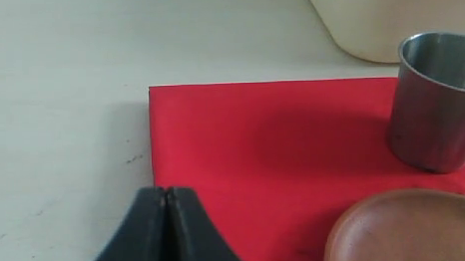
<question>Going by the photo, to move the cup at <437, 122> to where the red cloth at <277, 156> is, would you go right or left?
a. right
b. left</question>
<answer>b</answer>
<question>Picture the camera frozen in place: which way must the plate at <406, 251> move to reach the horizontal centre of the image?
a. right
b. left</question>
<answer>b</answer>
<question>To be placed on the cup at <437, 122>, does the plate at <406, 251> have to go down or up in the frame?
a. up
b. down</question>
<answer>a</answer>
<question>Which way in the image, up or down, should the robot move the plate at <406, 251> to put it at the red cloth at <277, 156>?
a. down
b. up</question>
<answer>b</answer>
